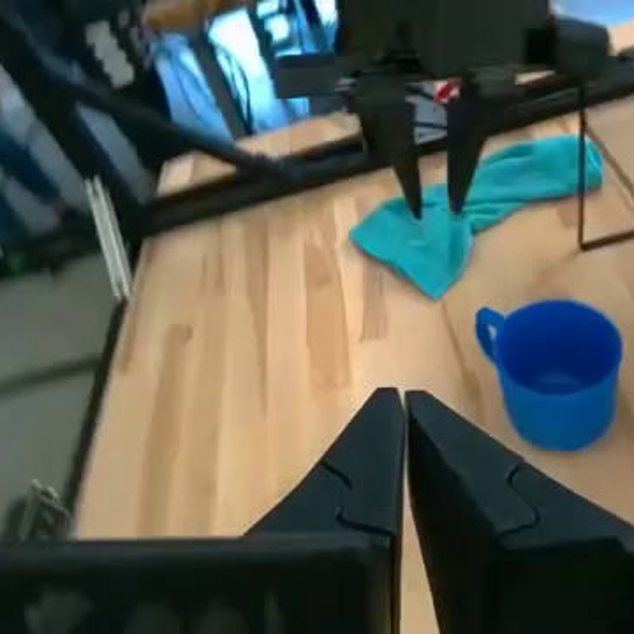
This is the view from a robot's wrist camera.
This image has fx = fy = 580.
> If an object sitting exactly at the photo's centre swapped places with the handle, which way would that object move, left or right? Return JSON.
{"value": "right"}
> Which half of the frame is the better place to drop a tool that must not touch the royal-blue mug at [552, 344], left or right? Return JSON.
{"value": "left"}
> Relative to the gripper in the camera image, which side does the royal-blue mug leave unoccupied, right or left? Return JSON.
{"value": "left"}
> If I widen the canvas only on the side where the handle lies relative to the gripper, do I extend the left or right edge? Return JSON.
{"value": "right"}
